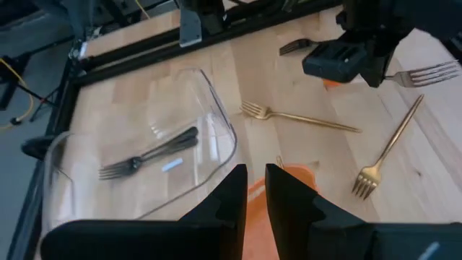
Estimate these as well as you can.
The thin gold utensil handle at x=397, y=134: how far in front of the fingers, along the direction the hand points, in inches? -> Approx. 7.7 inches.
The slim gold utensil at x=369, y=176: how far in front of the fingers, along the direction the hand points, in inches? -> Approx. 6.4 inches.
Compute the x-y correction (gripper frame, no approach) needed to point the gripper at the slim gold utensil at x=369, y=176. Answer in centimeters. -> Go 16.4 centimeters right and 9.8 centimeters down.
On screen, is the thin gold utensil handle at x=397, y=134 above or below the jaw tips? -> The thin gold utensil handle at x=397, y=134 appears above the jaw tips in the picture.
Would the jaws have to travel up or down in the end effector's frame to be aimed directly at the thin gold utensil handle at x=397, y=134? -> Move the gripper down.
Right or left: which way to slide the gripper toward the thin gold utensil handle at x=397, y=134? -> Right, I think.
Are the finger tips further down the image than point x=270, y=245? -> No.
